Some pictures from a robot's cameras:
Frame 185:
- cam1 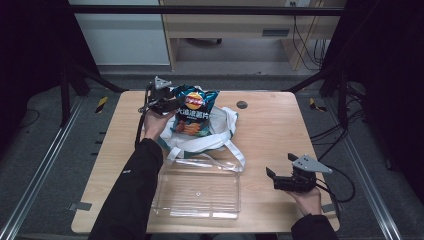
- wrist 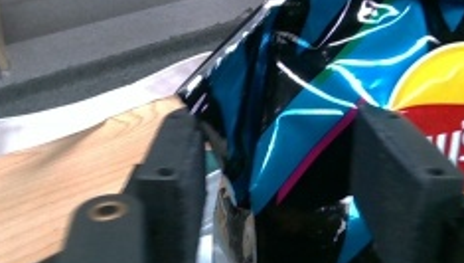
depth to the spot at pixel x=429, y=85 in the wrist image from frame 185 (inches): 3.9
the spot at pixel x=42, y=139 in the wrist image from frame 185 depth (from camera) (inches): 12.3
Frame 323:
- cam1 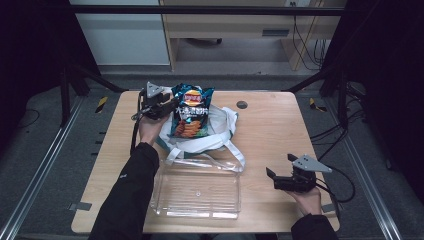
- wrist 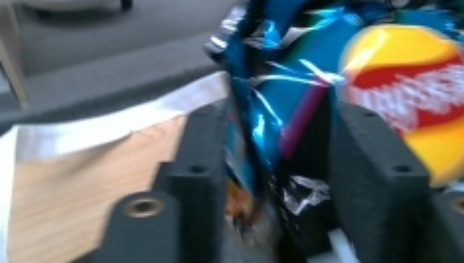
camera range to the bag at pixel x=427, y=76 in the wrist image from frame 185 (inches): 3.9
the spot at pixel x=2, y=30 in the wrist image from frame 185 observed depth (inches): 58.5
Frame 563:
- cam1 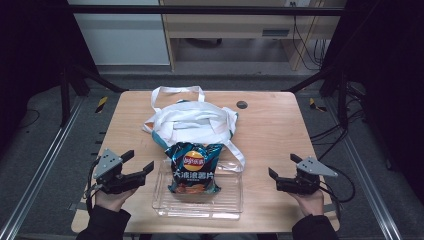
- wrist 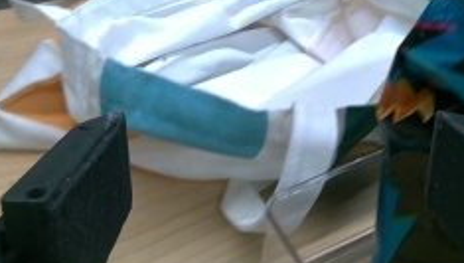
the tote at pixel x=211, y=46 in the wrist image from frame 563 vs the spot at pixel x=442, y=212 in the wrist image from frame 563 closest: spot at pixel x=442, y=212 in the wrist image from frame 563
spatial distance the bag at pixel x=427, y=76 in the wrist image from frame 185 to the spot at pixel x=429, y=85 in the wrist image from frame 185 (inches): 0.1
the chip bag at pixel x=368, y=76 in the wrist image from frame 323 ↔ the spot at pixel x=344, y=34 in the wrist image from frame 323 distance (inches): 0.9
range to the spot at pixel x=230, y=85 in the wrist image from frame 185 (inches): 3.8
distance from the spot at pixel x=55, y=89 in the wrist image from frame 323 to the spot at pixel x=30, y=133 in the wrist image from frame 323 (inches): 48.9
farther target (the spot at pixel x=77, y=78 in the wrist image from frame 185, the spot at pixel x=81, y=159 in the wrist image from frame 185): spot at pixel x=77, y=78 in the wrist image from frame 185
